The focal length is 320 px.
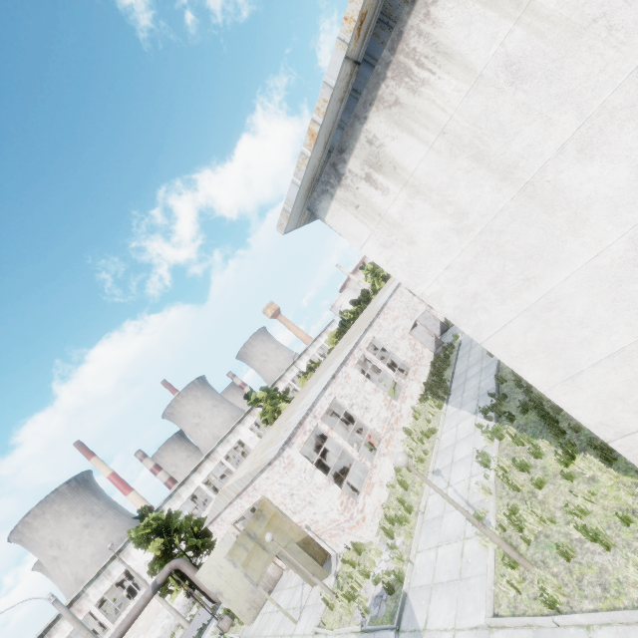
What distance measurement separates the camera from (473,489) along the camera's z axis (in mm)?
9578

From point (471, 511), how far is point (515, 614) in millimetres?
2937

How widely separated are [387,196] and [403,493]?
476 inches

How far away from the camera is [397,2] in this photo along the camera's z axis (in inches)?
163

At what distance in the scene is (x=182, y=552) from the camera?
2267cm

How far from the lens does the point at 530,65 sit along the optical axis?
3.86m

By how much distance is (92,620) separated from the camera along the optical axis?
3167 cm

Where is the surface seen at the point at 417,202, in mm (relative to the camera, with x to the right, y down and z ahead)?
(1578, -1866, 5125)

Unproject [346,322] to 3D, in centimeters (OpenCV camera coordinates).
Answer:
(405, 52, 4712)

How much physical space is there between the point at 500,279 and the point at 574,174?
5.29 feet

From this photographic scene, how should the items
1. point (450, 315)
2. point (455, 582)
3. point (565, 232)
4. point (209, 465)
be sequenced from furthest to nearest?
1. point (209, 465)
2. point (455, 582)
3. point (450, 315)
4. point (565, 232)

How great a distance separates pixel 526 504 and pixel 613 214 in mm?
6387

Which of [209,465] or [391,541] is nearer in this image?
[391,541]

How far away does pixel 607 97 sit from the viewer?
3693mm

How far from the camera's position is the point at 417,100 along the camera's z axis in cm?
452

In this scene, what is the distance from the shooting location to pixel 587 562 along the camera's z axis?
571 centimetres

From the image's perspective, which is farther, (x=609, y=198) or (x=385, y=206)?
(x=385, y=206)

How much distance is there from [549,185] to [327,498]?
12488 millimetres

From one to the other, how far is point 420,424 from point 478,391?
401 cm

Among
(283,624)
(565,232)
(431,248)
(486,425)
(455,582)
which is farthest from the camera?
(283,624)

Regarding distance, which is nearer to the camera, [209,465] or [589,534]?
[589,534]

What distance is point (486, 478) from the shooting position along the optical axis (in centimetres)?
926

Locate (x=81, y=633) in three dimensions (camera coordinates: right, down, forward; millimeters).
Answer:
(-11057, 14627, 14836)
